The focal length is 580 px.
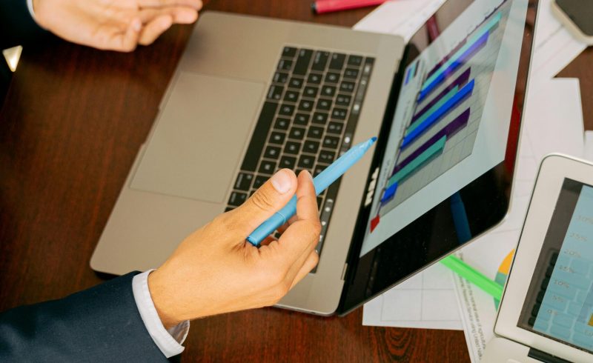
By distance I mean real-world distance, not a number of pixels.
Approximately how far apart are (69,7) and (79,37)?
0.06m

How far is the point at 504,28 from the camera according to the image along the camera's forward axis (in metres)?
0.62

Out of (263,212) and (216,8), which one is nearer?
(263,212)

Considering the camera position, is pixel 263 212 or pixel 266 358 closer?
pixel 263 212

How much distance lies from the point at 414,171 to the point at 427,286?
141 millimetres

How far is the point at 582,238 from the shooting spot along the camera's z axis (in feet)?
1.60

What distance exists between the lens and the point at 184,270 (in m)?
0.58

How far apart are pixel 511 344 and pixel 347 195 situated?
0.90 feet

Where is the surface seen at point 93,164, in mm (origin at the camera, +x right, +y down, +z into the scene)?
(-295, -24, 847)

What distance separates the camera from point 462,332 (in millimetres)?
655

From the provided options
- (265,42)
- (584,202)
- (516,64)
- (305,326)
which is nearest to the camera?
(584,202)

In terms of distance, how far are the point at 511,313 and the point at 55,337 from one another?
1.51 feet

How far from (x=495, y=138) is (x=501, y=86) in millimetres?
71

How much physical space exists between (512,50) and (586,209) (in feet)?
0.63

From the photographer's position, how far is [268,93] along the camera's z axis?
2.88ft

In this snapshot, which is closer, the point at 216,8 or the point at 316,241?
the point at 316,241

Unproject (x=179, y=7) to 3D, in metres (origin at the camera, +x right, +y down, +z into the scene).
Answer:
(-0.19, -0.29, 0.97)

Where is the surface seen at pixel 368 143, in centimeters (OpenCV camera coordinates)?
(7, -4, 58)

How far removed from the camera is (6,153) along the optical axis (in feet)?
2.85

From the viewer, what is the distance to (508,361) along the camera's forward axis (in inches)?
22.5

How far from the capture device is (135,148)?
0.86 metres

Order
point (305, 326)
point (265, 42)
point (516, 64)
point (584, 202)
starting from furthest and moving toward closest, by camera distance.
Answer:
point (265, 42) > point (305, 326) > point (516, 64) > point (584, 202)

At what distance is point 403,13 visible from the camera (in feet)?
3.10
